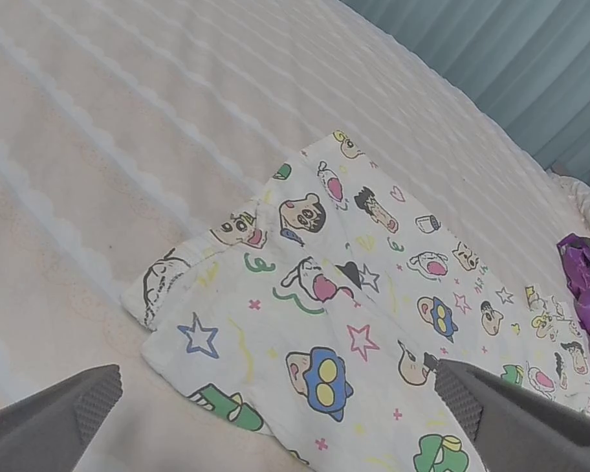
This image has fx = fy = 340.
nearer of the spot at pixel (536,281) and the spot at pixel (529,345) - the spot at pixel (529,345)
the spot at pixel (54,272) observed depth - 16.9cm
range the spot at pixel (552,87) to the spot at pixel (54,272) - 182.2cm
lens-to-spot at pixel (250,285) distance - 21.4cm
